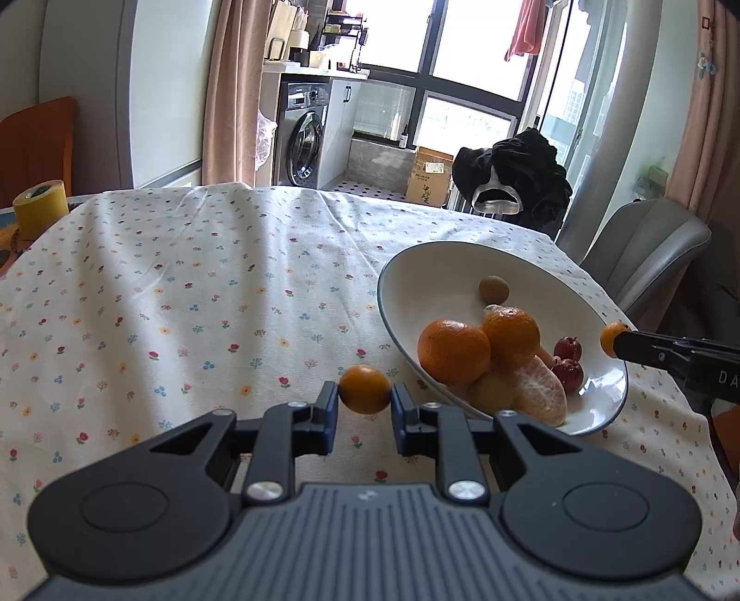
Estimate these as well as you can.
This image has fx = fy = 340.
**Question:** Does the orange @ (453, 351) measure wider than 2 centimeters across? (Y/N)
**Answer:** Y

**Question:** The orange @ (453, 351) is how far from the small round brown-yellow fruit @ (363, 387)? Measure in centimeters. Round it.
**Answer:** 7 centimeters

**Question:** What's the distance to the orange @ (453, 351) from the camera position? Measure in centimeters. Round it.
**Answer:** 18 centimeters

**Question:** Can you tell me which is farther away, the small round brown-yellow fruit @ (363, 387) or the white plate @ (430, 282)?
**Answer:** The white plate

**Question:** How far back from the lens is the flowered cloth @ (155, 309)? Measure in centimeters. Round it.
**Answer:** 22 centimeters

